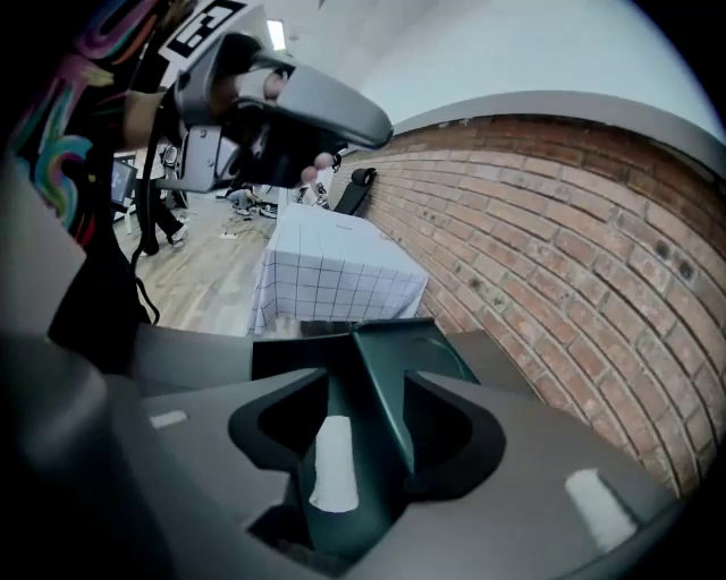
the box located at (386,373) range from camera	16 cm
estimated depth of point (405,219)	86 cm
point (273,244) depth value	45 cm
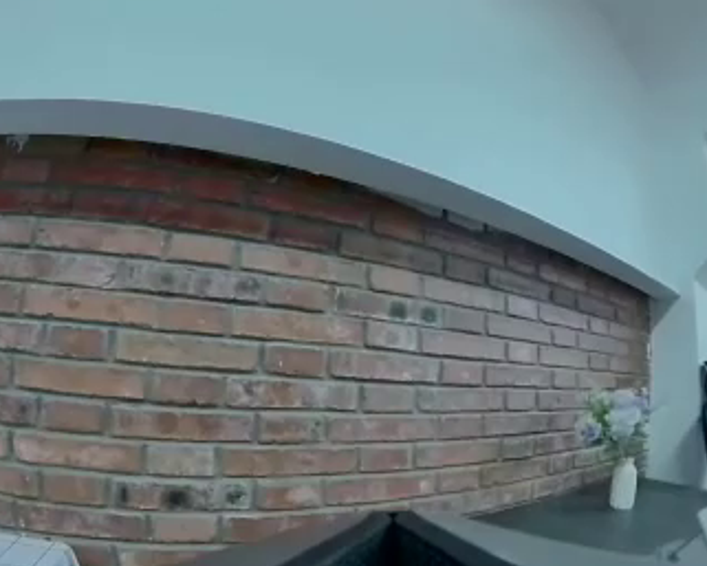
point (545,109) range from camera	73 cm
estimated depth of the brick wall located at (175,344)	49 cm
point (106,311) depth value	46 cm
